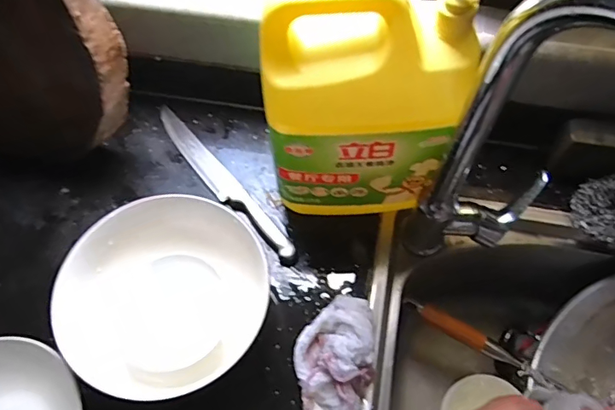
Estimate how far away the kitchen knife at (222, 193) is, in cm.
61.1
